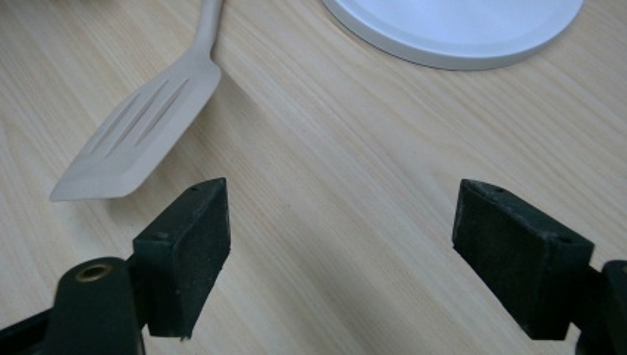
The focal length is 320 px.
Query: Would you say pixel <351, 206> sits under 30 cm away from the camera? Yes or no?
Result: yes
Query: So how far is pixel <360, 302> from pixel <314, 181>? Use a full sentence.
Result: The distance of pixel <360, 302> from pixel <314, 181> is about 7.0 cm.
Query: Am I right that pixel <203, 37> is closer to the camera than pixel <536, 219>, or not? Yes or no?
Result: no
